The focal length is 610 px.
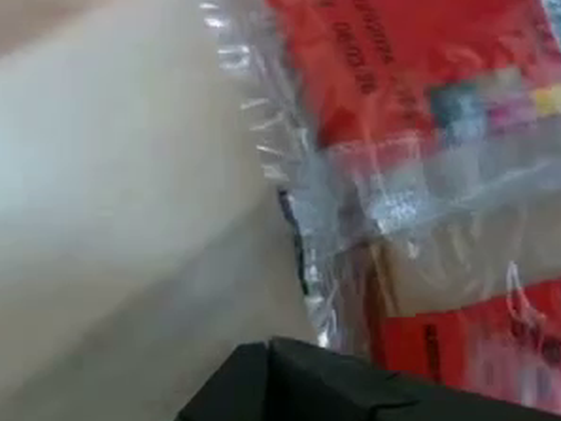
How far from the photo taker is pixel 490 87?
128mm

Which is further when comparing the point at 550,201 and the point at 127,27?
the point at 550,201

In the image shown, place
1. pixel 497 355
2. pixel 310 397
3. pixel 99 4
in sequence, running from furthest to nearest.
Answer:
pixel 497 355 > pixel 99 4 > pixel 310 397

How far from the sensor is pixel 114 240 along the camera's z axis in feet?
0.329

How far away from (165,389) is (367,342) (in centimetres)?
3.9

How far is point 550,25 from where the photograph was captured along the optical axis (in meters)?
0.136

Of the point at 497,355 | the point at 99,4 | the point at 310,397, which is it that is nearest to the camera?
the point at 310,397

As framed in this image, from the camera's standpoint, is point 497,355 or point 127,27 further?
point 497,355

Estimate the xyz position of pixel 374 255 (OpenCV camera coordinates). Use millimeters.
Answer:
(17, 9, 117)

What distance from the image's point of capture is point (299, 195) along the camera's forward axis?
11.4 cm

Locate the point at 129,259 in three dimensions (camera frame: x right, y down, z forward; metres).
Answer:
(-0.026, 0.008, 0.101)

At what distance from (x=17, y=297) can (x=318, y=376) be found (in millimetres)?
49

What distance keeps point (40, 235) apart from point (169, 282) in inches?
0.91

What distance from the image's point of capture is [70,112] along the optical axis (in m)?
0.097

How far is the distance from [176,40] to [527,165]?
0.074 m

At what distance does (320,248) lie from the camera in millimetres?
114

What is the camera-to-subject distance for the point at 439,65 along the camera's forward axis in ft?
0.410

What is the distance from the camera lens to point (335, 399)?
7.5 centimetres

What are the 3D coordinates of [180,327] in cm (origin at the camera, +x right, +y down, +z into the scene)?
(-1.8, 2.1, 10.5)

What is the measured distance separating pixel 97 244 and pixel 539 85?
0.094m

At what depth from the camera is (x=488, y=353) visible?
122 millimetres

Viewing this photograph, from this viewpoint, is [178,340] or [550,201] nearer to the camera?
[178,340]

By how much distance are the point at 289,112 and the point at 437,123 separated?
0.096ft
